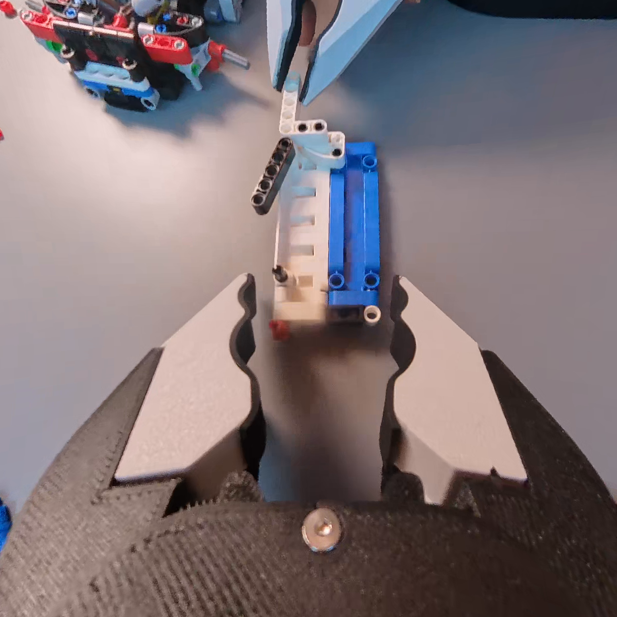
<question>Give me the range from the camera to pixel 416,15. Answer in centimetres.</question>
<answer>From where the picture was taken, pixel 416,15 is about 19.8 cm away.</answer>
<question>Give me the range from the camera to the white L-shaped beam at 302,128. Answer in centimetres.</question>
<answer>From where the picture was taken, the white L-shaped beam at 302,128 is about 16.0 cm away.</answer>
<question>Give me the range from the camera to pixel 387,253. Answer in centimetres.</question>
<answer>From where the picture was taken, pixel 387,253 is about 16.4 cm away.</answer>
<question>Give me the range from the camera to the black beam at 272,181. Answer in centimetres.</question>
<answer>From where the picture was taken, the black beam at 272,181 is about 15.0 cm away.</answer>
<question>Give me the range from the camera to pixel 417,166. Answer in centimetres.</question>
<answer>From where the picture was taken, pixel 417,166 is about 17.4 cm away.</answer>
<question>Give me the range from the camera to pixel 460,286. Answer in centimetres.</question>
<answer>From where the picture was taken, pixel 460,286 is about 15.8 cm away.</answer>
